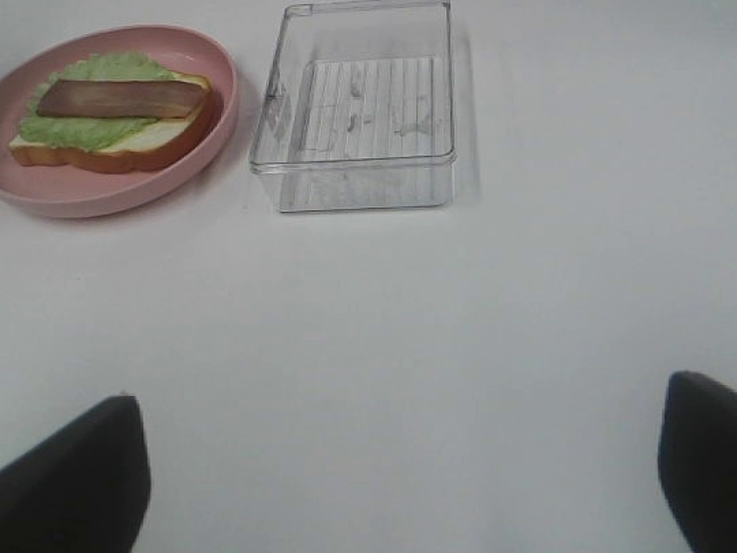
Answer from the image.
(1) Work out how long the strip is.
Solution: 12.1 cm
